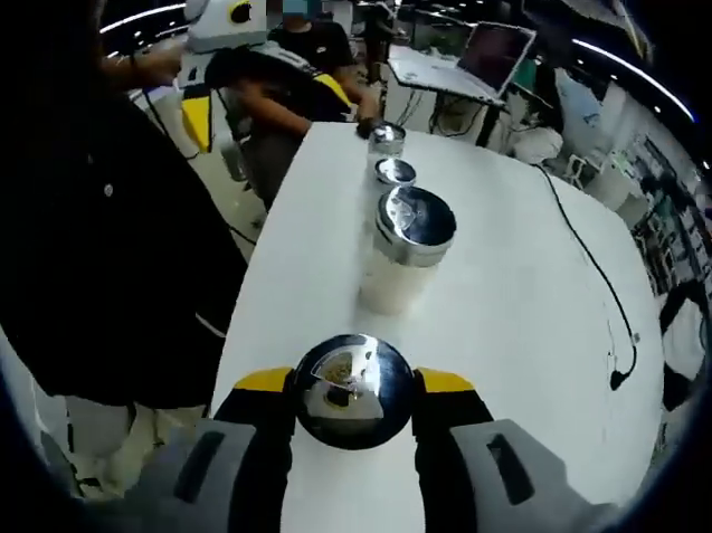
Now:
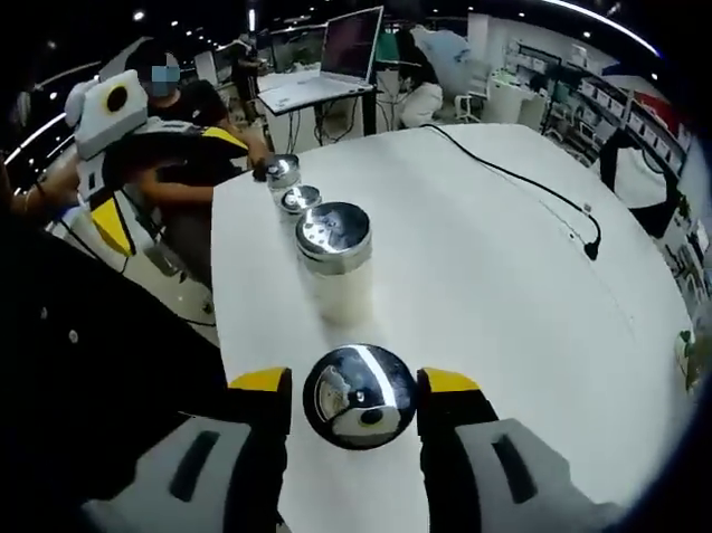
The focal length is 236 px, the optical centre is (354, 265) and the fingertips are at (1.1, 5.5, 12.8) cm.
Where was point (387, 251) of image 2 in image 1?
[453, 264]
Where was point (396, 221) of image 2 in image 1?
[474, 239]
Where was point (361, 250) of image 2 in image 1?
[433, 253]
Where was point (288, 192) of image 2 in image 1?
[385, 160]
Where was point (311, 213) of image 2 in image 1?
[399, 190]
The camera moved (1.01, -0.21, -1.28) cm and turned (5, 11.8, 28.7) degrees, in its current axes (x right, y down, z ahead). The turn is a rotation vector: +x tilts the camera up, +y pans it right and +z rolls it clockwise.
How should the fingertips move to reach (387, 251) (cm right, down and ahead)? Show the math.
Match in image 1: (453, 264)
Lens distortion: small
Without the rotation = (453, 264) rotated by (-5, -11.8, -28.7) degrees = (394, 250)
Disparity in x = 394 - 387 = 7 px, too small to triangulate
Estimated depth ~ 30.3 cm
Right of the camera = (x - centre x) * depth / focal length = (387 - 354) * 30.3 / 236 = 4.2 cm
Down from the camera = (y - centre y) * depth / focal length = (251 - 265) * 30.3 / 236 = -1.8 cm
From the fingertips = (right, down, depth) - fingertips = (4.2, -1.8, 30.3) - (1.1, 5.5, 12.8) = (3.1, -7.3, 17.5) cm
Is that point where the fingertips would close? no
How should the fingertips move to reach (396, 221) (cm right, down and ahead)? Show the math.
Match in image 1: (474, 239)
Lens distortion: small
Without the rotation = (474, 239) rotated by (-5, -11.8, -28.7) degrees = (399, 222)
Disparity in x = 399 - 396 = 3 px, too small to triangulate
Estimated depth ~ 33.6 cm
Right of the camera ~ 6.2 cm
Down from the camera ~ -6.3 cm
From the fingertips = (right, down, depth) - fingertips = (6.2, -6.3, 33.6) - (1.1, 5.5, 12.8) = (5.1, -11.8, 20.8) cm
Is that point where the fingertips would close? no
